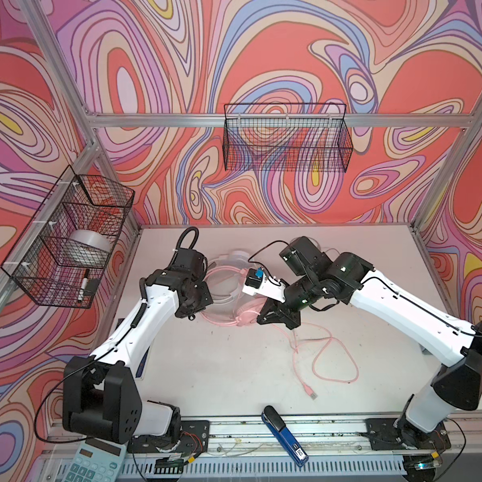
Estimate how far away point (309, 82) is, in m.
0.88
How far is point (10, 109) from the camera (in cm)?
65.8
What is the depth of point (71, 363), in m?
0.42
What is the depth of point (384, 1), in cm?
74.8
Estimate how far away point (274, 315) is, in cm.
67.9
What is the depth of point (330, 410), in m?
0.80
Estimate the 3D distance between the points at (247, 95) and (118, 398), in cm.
85.9
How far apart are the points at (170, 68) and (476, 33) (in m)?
0.84
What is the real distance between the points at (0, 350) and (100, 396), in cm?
35.8
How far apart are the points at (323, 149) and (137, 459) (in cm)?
106.3
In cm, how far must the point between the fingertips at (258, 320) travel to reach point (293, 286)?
13.7
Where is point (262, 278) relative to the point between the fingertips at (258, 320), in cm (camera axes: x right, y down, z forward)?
0.9, -10.6, -8.8
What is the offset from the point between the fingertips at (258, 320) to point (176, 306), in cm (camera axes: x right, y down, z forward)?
-16.3, -5.1, -10.3
